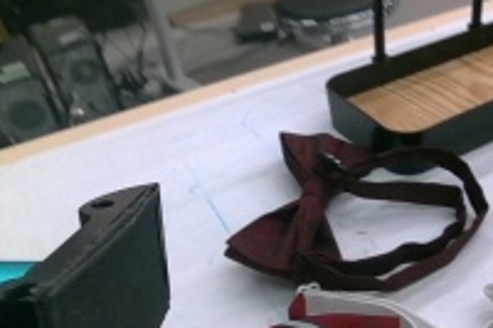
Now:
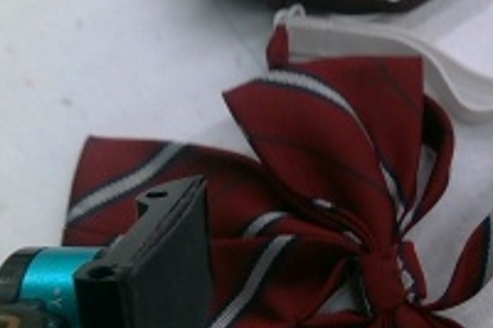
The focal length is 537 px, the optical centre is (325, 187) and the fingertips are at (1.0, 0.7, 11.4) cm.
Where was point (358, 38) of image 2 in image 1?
[356, 304]
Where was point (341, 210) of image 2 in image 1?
out of view
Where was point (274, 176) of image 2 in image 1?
out of view
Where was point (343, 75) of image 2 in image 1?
[341, 325]
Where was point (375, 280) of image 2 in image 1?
out of view
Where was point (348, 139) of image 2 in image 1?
out of view
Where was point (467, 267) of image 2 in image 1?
out of view
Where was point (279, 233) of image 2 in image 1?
out of view
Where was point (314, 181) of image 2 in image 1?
out of view
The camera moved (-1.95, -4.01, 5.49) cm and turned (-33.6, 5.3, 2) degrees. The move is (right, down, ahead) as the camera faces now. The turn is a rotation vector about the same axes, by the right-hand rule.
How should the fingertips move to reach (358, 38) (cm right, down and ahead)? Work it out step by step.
In image 1: (356, 304)
Lens distortion: small
Without the rotation = (356, 304) rotated by (33.6, -5.3, -2) degrees = (303, -23)
Disparity in y = -23 - 38 = -61 px
Pixels from centre = -23 - 187 = -210 px
Depth = (focal length * move down - pixels from centre * move ahead) / disparity = (537 * (-4.01) - (-210) * 5.49) / (-61) = (-2153.37 - (-1152.9)) / (-61) = -1000.47 / (-61) = 16.4 cm
Right of the camera = (x - centre x) * depth / focal length = (358 - 325) * 16.4 / 537 = 1.0 cm
Down from the camera = (y - centre y) * depth / focal length = (38 - 187) * 16.4 / 537 = -4.6 cm
Offset = (right, down, depth) - fingertips = (1.0, -4.6, 16.4) - (1.0, 0.7, 11.4) = (0.0, -5.3, 5.0) cm
Between the fingers? no
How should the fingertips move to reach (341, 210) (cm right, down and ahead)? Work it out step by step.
In image 1: out of view, so can't triangulate
Estimated depth ~ 14.2 cm
Right of the camera = (x - centre x) * depth / focal length = (341 - 325) * 14.2 / 537 = 0.4 cm
Down from the camera = (y - centre y) * depth / focal length = (210 - 187) * 14.2 / 537 = 0.6 cm
Offset = (right, down, depth) - fingertips = (0.4, 0.6, 14.2) - (1.0, 0.7, 11.4) = (-0.6, -0.1, 2.8) cm
Between the fingers? no
